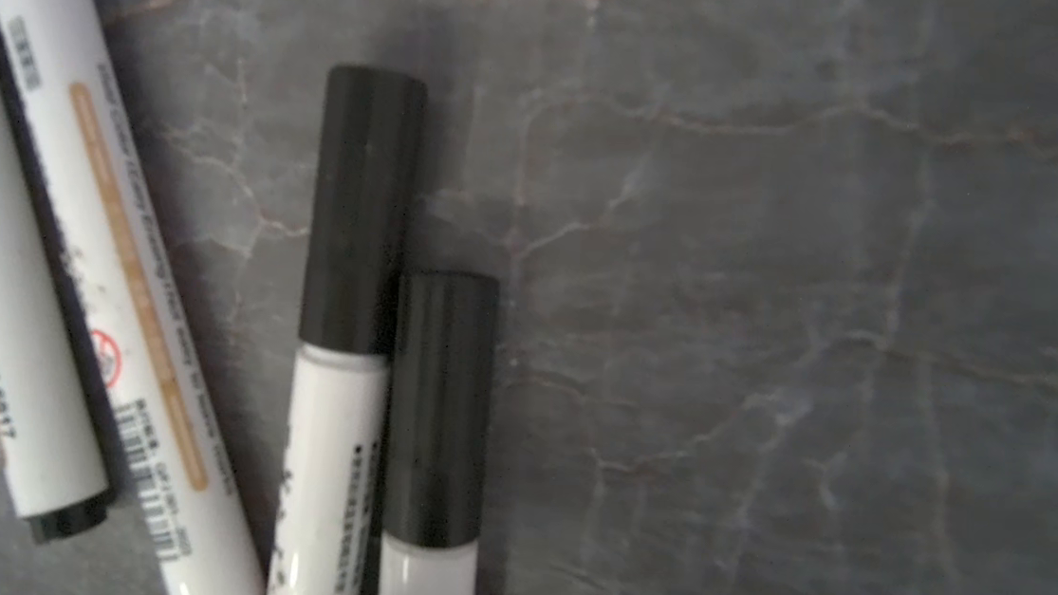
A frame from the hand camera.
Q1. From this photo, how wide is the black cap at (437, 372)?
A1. 1.3cm.

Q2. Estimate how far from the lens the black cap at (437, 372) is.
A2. 8.4cm.

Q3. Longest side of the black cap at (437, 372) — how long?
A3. 3.5cm.

